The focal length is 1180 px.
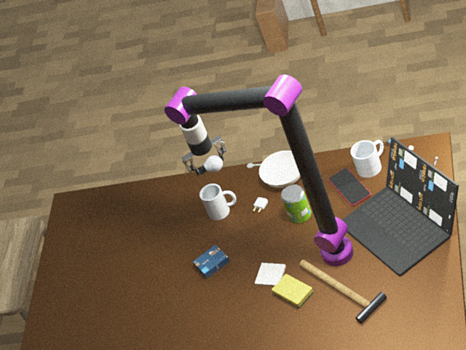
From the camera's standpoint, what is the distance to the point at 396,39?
17.040ft

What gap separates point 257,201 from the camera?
151.93 inches

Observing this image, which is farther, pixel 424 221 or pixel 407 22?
pixel 407 22

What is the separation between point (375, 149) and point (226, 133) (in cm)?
142.5

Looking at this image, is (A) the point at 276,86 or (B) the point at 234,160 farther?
(B) the point at 234,160

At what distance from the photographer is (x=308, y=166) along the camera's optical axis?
331.3 centimetres

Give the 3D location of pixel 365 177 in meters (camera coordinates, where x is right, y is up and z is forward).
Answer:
(0.426, -0.008, 3.817)

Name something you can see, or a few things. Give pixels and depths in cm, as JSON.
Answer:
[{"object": "phone", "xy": [349, 187], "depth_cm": 379.7}, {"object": "laptop", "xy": [406, 211], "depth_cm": 365.5}]

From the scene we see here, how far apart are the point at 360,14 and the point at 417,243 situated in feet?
6.714

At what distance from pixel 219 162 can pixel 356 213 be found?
0.464m

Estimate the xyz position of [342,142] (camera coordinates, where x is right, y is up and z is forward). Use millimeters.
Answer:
(450, 133, 4863)

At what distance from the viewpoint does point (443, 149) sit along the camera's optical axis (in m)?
3.801

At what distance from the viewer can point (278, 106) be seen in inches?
123.03

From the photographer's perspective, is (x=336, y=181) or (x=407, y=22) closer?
(x=336, y=181)

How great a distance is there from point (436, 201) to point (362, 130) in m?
1.358

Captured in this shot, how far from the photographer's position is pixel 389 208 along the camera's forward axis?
12.087 ft

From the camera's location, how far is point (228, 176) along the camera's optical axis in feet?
13.116

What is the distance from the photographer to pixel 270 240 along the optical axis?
3752mm
